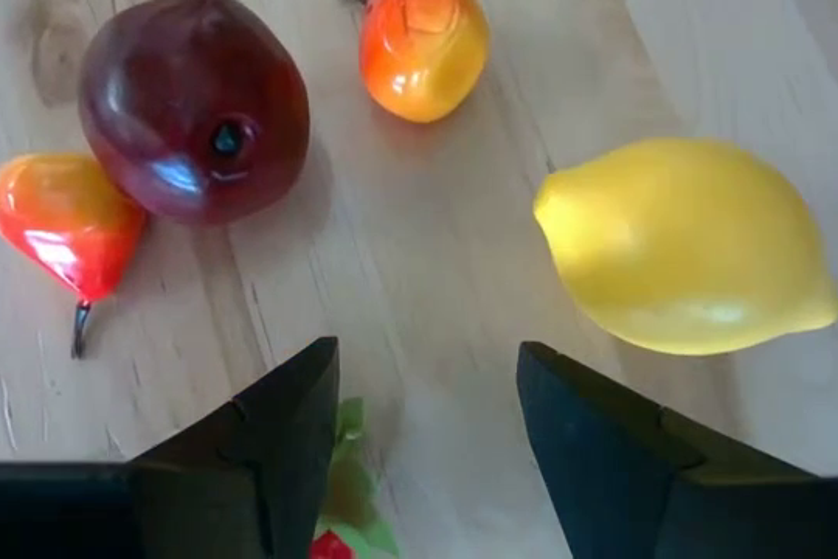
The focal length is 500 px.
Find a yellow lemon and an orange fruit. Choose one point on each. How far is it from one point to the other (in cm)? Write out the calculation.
Yellow lemon: at (683, 246), depth ≈ 9.2 cm
Orange fruit: at (424, 56), depth ≈ 11.2 cm
Gap across the image ≈ 6.4 cm
Depth gap = 11.2 - 9.2 = 2.0 cm
Total distance = √(gap across the image² + depth gap²) = √(6.4² + 2.0²) = 6.7 cm
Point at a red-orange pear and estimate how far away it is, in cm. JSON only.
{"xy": [67, 218], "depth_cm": 11.0}
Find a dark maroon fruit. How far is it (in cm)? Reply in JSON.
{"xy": [194, 107], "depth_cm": 9.4}
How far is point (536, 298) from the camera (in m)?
0.13
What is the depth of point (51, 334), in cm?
12.9
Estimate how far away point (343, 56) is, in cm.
13.9
